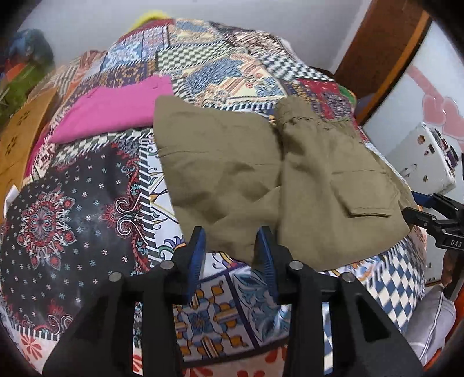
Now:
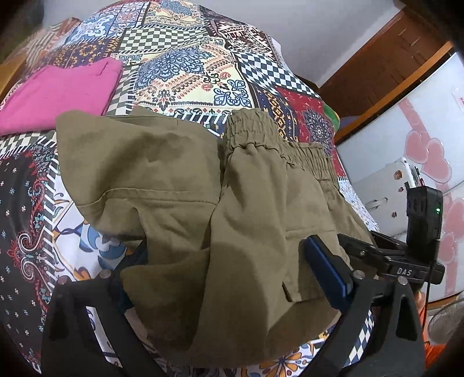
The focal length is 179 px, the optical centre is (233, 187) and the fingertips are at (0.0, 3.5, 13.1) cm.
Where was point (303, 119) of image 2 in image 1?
[324, 99]
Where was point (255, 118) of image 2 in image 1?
[294, 101]
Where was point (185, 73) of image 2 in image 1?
[230, 78]
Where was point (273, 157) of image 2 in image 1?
[312, 124]
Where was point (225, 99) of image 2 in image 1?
[264, 92]
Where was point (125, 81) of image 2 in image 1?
[178, 91]
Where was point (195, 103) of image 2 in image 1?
[245, 97]
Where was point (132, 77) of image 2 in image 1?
[184, 87]
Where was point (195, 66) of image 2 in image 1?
[235, 72]
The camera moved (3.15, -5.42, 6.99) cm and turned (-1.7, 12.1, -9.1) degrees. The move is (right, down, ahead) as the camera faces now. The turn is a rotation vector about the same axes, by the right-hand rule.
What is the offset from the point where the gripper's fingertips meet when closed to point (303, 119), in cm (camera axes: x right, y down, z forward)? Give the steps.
Same point in image 1: (324, 99)
Lens distortion: too large to triangulate
Depth by eye: about 29.9 cm
Right of the camera: about 13.2 cm
Down from the camera: about -12.7 cm
Offset = (right, down, depth) - fingertips = (13.2, -12.7, 29.9) - (0.0, 3.5, 13.1) = (13.2, -16.2, 16.8) cm
Between the fingers? no
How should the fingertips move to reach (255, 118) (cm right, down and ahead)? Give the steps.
Same point in image 1: (294, 101)
Lens distortion: too large to triangulate
Depth by eye: about 14.2 cm
Right of the camera: about 1.9 cm
Down from the camera: about -5.8 cm
Offset = (right, down, depth) - fingertips = (1.9, -5.8, 14.2) - (0.0, 3.5, 13.1) = (1.9, -9.3, 1.1) cm
Between the fingers? no
